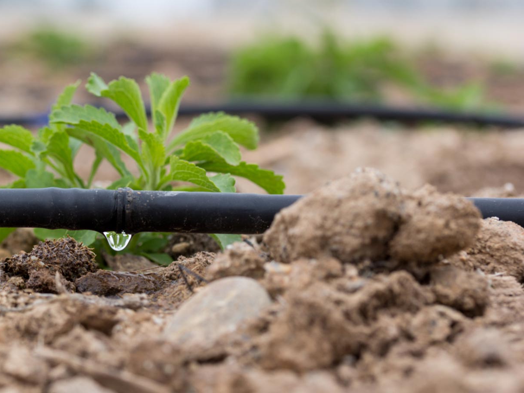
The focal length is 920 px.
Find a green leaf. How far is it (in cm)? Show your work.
Location: (216, 125)
Edge pixels: (171, 140), (257, 129)
Size in the image = √((257 − 171)² + (140 − 129)²) = 87 px
Actual size ≈ 4.0 cm
Depth = focal length × actual size / size in the image = 920 × 4.0 / 87 = 42.3 cm
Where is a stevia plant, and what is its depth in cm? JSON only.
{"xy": [138, 146], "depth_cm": 42.8}
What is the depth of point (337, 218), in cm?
32.1
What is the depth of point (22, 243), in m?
0.440
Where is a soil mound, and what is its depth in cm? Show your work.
Location: (374, 223)
Edge pixels: (266, 233), (480, 218)
Size in the image = √((480 − 266)² + (233 − 218)²) = 215 px
Actual size ≈ 7.5 cm
Depth = focal length × actual size / size in the image = 920 × 7.5 / 215 = 32.1 cm
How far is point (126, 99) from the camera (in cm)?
40.2
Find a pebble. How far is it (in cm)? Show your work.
Location: (216, 311)
Edge pixels: (166, 337), (262, 287)
Size in the image = √((262 − 166)² + (337 − 287)²) = 108 px
Actual size ≈ 3.7 cm
Depth = focal length × actual size / size in the image = 920 × 3.7 / 108 = 31.5 cm
